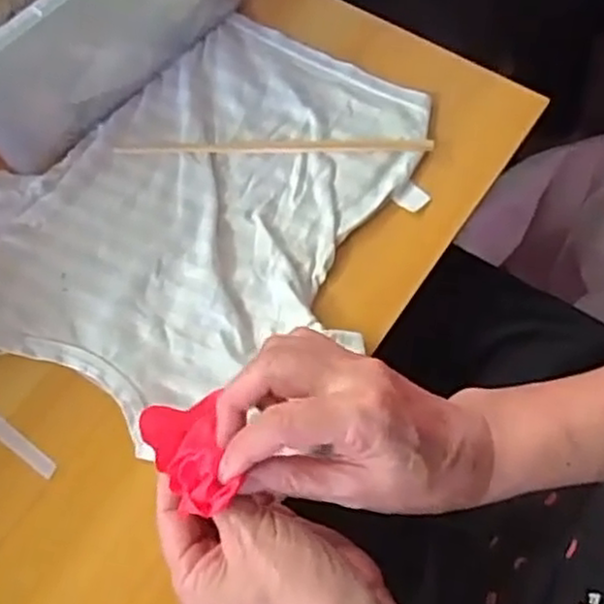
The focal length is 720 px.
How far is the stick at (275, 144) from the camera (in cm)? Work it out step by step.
Edges: (120, 146), (433, 146)
Physical size ≈ 22.3 cm
Size in pixels = 433 − 120 = 313 px
Distance = focal length × physical size / size in pixels = 720 × 22.3 / 313 = 51.3 cm
